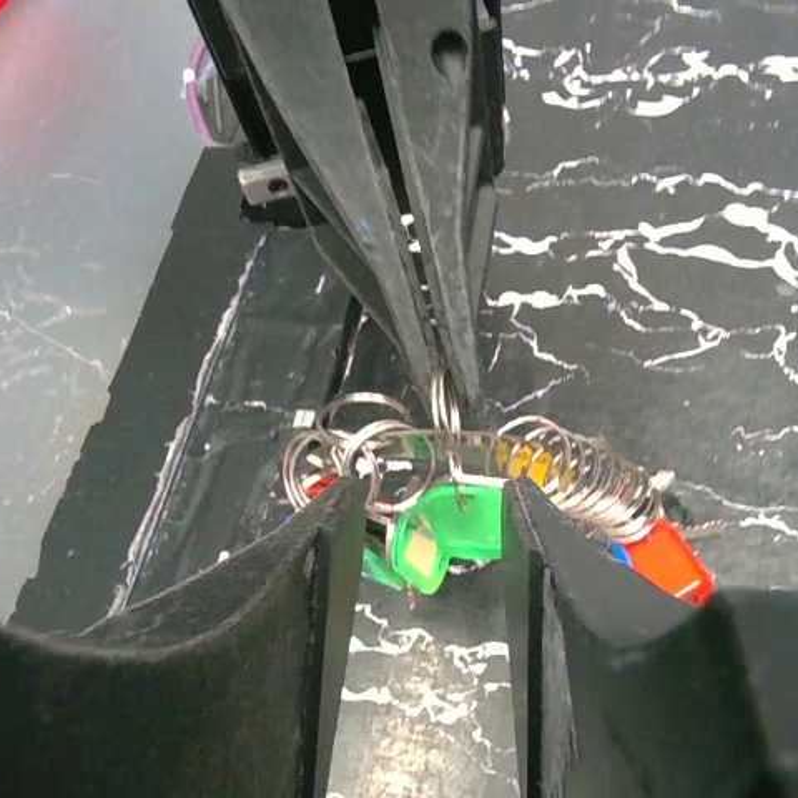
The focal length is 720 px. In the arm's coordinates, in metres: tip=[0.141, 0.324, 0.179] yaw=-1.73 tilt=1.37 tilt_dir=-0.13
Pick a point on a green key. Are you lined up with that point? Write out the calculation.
Green key: pixel (448, 527)
Going straight down, the gripper lands at: (453, 537)
Error right in the picture ≈ -0.001 m
Error up in the picture ≈ 0.003 m
Picture right, in the arm's axes = (cos(yaw), sin(yaw)) = (cos(-1.73), sin(-1.73)) = (-0.159, -0.987)
Picture up, in the arm's axes = (-sin(yaw), cos(yaw)) = (0.987, -0.159)
Move = error right · picture right + error up · picture up = -0.001 · (-0.159, -0.987) + 0.003 · (0.987, -0.159) = (0.003, 0.001) m
Target = tip + move = (0.141, 0.324) + (0.003, 0.001) = (0.144, 0.325) m
Length of the move = √(0.003² + 0.001²) = 0.003 m
Lined up (within 0.02 m)? 0.003 < 0.02, so yes
